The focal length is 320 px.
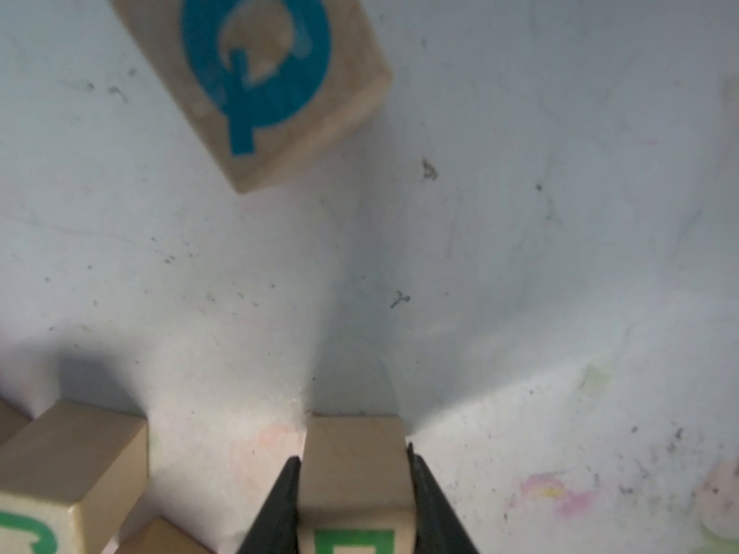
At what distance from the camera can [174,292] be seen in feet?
0.287

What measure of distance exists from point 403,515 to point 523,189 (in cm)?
7.8

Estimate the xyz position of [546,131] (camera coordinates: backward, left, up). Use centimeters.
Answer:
(-7.9, -4.1, 3.2)

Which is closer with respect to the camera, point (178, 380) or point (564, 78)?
point (564, 78)

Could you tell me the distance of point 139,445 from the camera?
9.5 centimetres

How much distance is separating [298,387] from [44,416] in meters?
0.078

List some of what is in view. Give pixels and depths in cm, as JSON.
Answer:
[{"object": "blue-lettered block", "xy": [264, 84], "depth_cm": 4.7}]

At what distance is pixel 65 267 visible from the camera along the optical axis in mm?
84

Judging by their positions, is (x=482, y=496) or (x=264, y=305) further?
(x=482, y=496)

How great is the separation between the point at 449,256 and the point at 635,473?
10.1cm

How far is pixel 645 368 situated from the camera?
100 millimetres

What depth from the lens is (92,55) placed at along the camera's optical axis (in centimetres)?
7.0

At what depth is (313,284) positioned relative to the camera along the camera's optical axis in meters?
0.088

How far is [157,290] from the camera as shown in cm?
8.7

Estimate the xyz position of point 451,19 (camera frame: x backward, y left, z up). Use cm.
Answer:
(-7.1, -1.7, 5.1)

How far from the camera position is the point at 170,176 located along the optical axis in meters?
0.078

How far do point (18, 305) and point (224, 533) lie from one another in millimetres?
104
